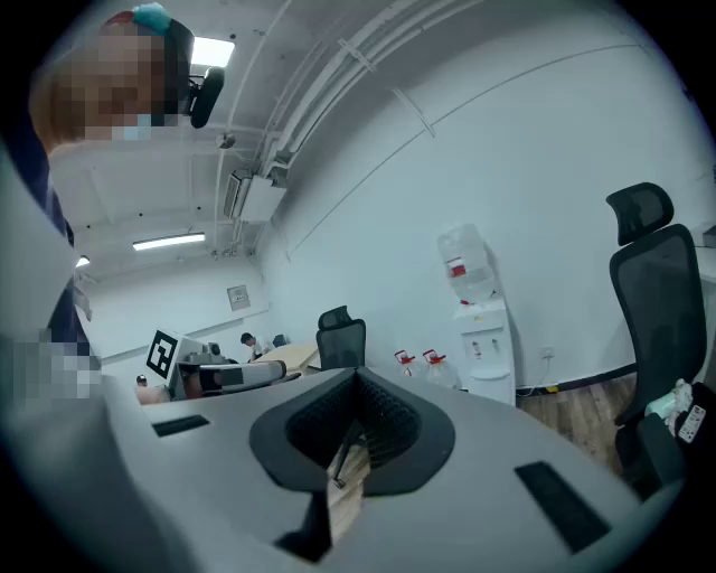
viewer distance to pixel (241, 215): 2.111m
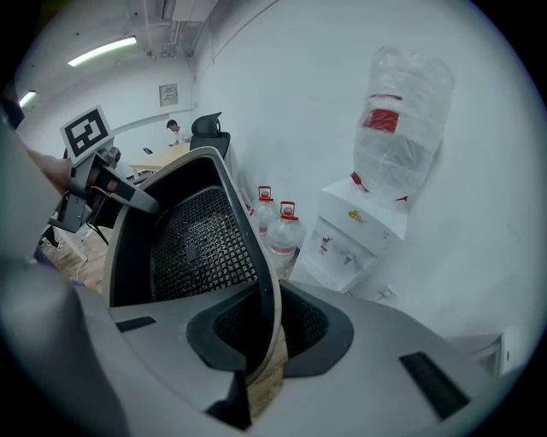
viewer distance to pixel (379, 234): 0.302m
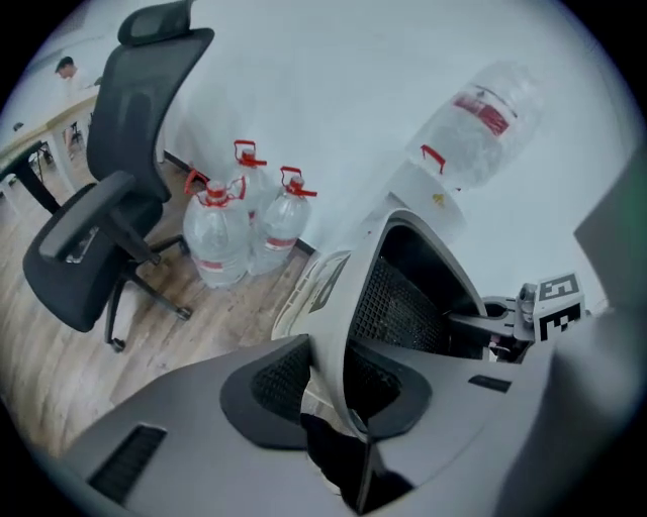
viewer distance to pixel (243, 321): 0.672m
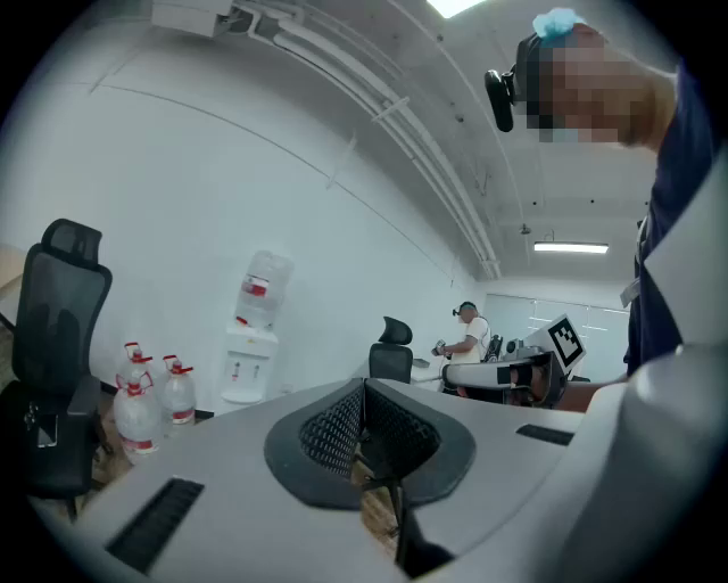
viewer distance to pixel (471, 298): 3.422m
